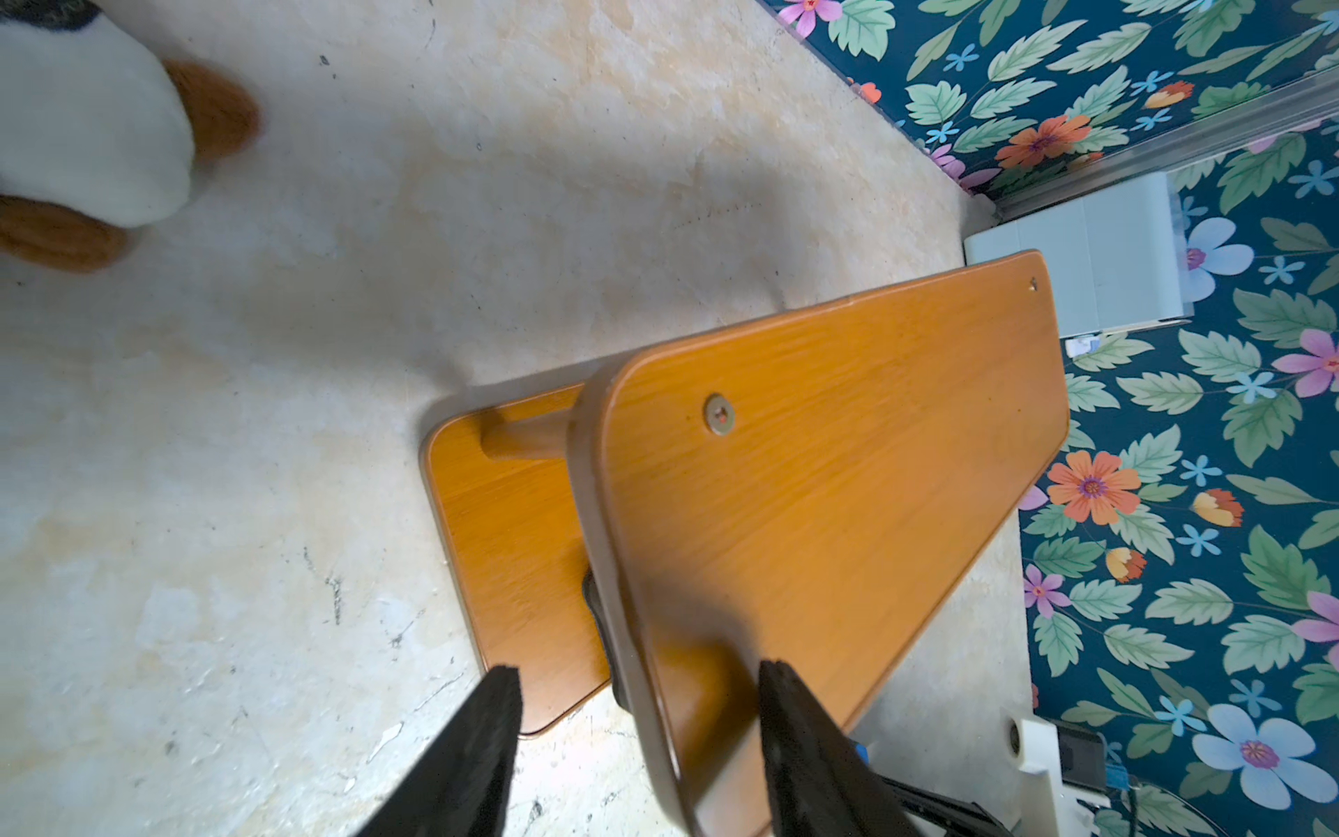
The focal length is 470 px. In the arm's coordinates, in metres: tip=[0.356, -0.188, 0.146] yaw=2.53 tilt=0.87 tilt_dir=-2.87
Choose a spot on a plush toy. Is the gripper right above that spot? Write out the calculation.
Plush toy: pixel (114, 117)
Spot straight below the gripper: (648, 685)
Gap right in the picture ≈ -0.111 m
Gap up in the picture ≈ 0.134 m
Picture right, in the arm's axes = (cos(yaw), sin(yaw)) = (cos(2.53), sin(2.53)) = (-0.819, 0.574)
Picture up, in the arm's axes = (-sin(yaw), cos(yaw)) = (-0.574, -0.819)
Move = gap right * picture right + gap up * picture up = -0.111 * (-0.819, 0.574) + 0.134 * (-0.574, -0.819) = (0.014, -0.173) m
New position = tip + move = (0.356, -0.188) + (0.014, -0.173) = (0.370, -0.361) m
Distance to move = sqrt(0.014^2 + (-0.173)^2) = 0.174 m
Lined up (within 0.02 m)? 0.174 >= 0.02, so no
